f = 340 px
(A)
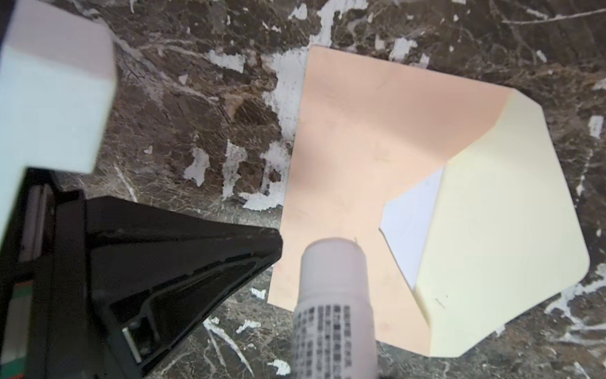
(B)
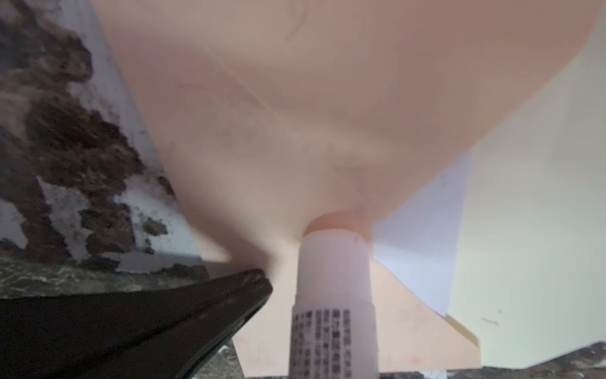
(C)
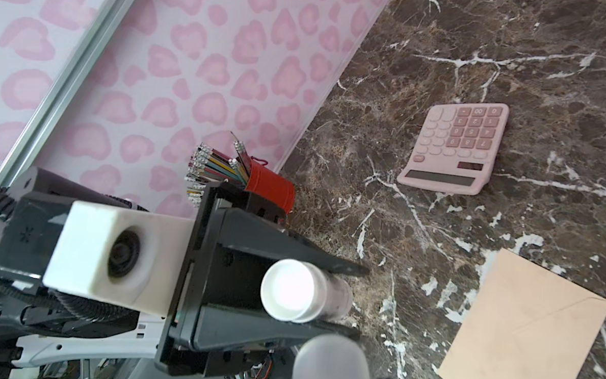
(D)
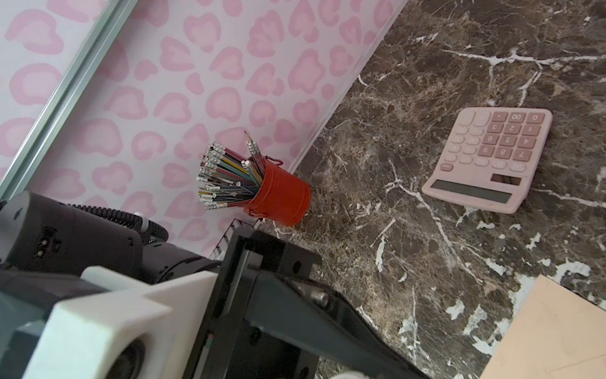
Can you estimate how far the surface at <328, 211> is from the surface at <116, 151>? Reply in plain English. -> Best guess: 39.4 centimeters.
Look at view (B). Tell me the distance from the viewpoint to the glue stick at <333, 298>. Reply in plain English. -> 9.4 centimeters.
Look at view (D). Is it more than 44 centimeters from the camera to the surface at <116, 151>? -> Yep
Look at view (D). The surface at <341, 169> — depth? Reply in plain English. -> Maybe 62.5 centimeters.
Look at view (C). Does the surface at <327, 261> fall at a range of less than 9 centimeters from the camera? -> Nope
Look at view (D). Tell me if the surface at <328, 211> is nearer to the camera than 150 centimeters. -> Yep
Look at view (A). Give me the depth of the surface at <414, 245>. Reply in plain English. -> Close to 20.5 centimeters.
